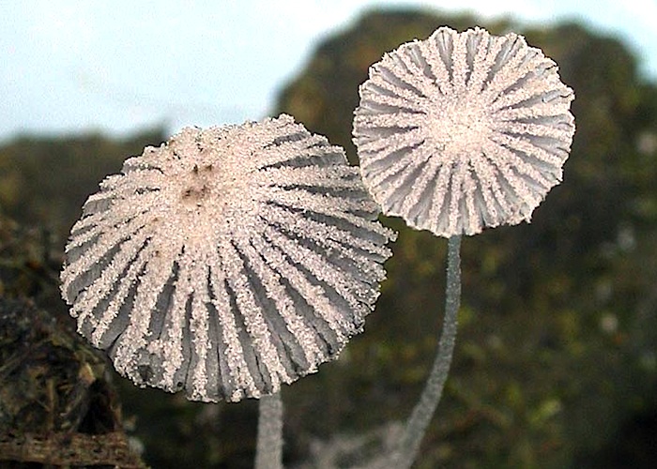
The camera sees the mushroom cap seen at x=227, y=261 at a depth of 5 centimeters.
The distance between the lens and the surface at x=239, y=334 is 5 centimeters.
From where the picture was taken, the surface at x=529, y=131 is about 5 centimeters away.
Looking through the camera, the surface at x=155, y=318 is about 5 centimeters away.
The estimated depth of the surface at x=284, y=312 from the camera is 5 centimeters.
